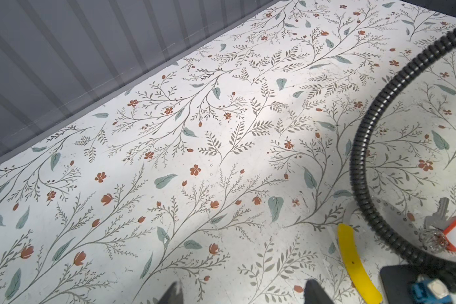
Would taping a card over the right half of the image leave the yellow segment mostly uncovered?
No
To get farther from the yellow segment, which way should the gripper slide sideways in the camera's view, left or right?
Left
